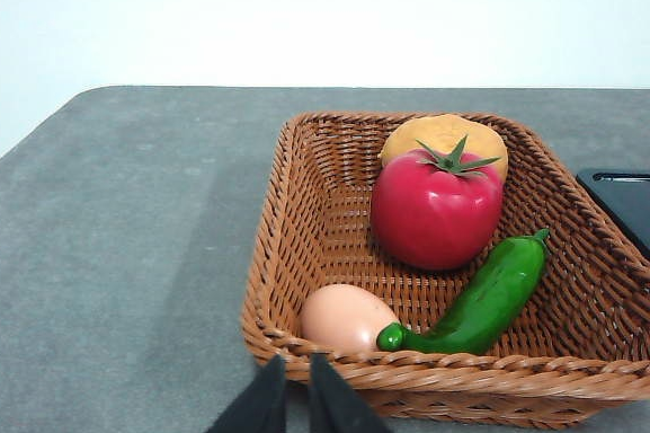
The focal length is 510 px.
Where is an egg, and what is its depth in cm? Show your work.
Pixel: (343, 318)
Edge pixels: (303, 303), (381, 329)
Apparent size = sqrt((381 - 303)^2 + (329 - 303)^2) = 82 px
Real size ≈ 4.1 cm
Distance = focal length * real size / apparent size = 510 * 4.1 / 82 = 25.5 cm
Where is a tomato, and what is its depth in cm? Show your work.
Pixel: (436, 209)
Edge pixels: (371, 220), (502, 196)
Apparent size = sqrt((502 - 371)^2 + (220 - 196)^2) = 133 px
Real size ≈ 7.8 cm
Distance = focal length * real size / apparent size = 510 * 7.8 / 133 = 29.9 cm
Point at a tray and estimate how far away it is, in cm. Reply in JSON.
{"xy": [571, 359], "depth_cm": 19.5}
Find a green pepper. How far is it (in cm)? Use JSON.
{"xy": [483, 310], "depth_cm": 26.3}
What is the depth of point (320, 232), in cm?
36.3
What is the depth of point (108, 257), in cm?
35.8
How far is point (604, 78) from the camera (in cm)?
71.0
